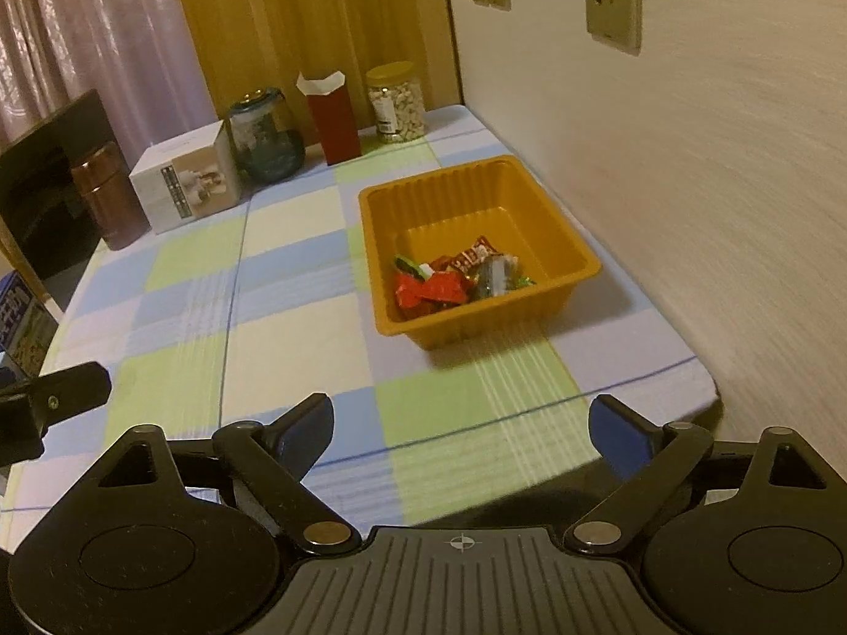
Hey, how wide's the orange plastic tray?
about 21.6 centimetres
